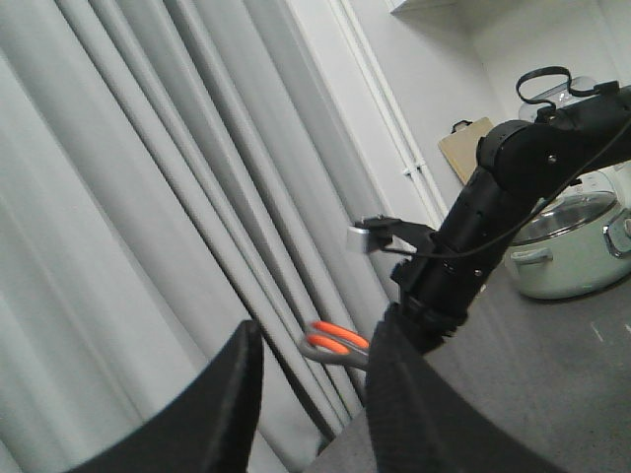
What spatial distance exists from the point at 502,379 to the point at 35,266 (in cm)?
72.0

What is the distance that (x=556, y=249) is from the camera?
0.916 m

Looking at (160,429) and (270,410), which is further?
(270,410)

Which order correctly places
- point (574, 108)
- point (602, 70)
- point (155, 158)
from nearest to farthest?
point (574, 108) < point (155, 158) < point (602, 70)

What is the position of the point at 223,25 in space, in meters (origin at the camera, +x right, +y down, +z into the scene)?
(-0.185, -0.381, 0.971)

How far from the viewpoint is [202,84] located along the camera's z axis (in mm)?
893

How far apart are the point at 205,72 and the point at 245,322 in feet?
2.923

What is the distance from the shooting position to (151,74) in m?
0.819

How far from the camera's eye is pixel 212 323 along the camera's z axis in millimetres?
823

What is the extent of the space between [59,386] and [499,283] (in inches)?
37.94

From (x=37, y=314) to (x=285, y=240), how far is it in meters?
0.453

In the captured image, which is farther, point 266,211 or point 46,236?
point 266,211

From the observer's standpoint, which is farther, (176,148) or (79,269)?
(176,148)

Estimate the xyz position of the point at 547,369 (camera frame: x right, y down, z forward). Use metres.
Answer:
(0.358, 0.236, 0.760)

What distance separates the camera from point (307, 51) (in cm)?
107.8

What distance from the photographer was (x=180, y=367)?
2.358 ft

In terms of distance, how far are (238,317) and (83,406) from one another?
27.6cm

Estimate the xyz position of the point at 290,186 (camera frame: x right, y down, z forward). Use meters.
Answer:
(-0.054, -0.063, 1.008)

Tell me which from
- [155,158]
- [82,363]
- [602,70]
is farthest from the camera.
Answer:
[602,70]

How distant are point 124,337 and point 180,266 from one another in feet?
0.486

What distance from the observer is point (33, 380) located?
60.9 centimetres

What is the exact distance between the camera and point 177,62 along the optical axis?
2.849ft

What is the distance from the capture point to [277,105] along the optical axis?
987 mm
